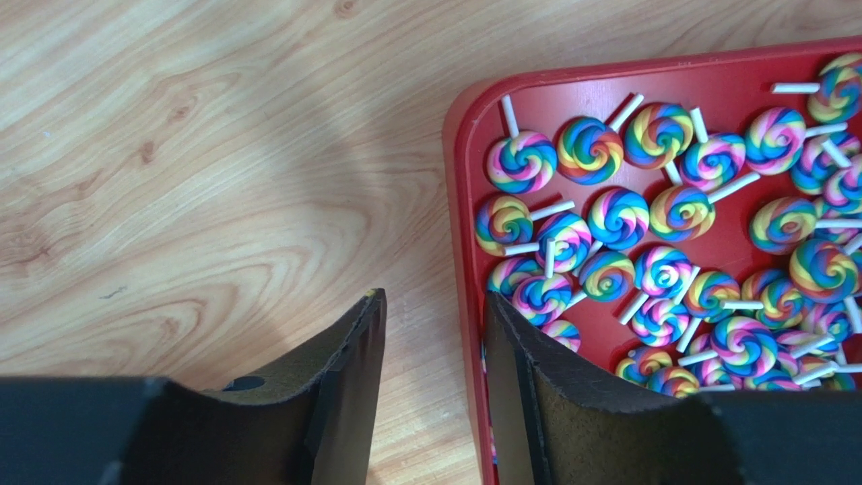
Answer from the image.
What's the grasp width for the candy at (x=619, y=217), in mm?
26 mm.
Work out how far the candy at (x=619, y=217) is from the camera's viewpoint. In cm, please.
18.0 cm.
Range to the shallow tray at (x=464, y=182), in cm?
16.6 cm.
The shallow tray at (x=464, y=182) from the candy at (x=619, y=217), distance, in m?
0.068 m.
